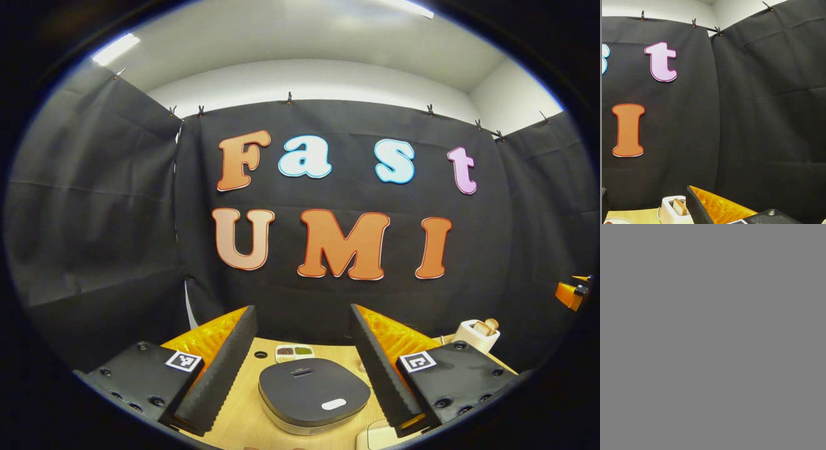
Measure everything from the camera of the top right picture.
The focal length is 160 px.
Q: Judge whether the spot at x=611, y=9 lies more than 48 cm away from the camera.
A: Yes
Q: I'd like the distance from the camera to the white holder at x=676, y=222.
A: 43.9 cm
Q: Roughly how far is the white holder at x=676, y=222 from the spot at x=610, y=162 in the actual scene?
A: 48.5 cm
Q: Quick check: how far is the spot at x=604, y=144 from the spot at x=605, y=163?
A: 11.7 cm
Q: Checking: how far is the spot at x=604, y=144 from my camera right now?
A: 62.6 cm
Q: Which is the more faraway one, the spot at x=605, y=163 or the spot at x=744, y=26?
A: The spot at x=744, y=26
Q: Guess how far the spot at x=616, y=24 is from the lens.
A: 70.9 cm
